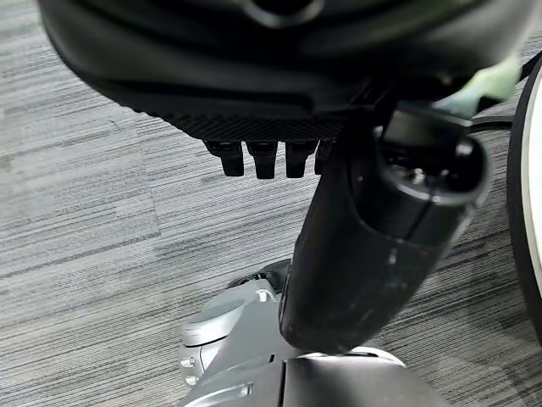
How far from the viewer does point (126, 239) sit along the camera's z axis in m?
0.61

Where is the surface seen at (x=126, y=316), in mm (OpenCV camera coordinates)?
(-353, 229, 578)

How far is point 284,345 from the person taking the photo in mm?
124

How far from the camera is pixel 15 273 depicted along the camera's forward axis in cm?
58.6

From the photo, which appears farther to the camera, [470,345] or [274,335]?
[470,345]

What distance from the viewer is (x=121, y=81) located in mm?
49

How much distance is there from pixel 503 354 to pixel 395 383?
75.5cm

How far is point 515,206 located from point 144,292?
67.9 centimetres

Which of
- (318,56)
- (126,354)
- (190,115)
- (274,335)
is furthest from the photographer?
(126,354)

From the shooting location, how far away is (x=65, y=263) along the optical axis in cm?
59.5

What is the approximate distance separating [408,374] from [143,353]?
0.64 meters

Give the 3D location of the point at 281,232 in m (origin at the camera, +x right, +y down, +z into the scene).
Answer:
(-0.006, 0.044, 0.620)

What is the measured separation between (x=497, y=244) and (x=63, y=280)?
104.8 cm

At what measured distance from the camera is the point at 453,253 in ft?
2.10

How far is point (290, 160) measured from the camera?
0.516ft

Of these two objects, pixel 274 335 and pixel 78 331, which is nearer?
pixel 274 335

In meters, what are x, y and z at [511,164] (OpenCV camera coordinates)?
(0.271, -0.059, 0.308)

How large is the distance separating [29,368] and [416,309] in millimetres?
881

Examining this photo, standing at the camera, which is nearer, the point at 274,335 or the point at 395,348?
the point at 274,335

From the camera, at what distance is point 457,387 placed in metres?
0.58

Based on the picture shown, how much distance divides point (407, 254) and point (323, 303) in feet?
0.08

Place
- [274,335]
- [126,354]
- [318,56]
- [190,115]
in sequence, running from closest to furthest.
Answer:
1. [318,56]
2. [190,115]
3. [274,335]
4. [126,354]

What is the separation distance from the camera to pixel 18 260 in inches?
23.23
